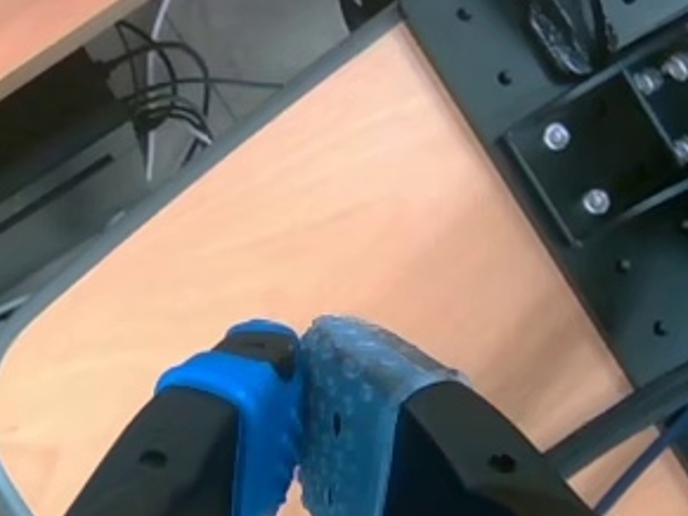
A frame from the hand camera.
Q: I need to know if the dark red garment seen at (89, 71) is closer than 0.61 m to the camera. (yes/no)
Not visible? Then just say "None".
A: None
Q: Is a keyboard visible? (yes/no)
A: No
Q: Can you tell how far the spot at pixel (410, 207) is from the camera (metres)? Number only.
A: 0.393
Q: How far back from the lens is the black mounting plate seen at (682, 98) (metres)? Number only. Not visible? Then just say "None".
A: 0.366
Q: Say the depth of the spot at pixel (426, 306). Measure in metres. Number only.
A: 0.394
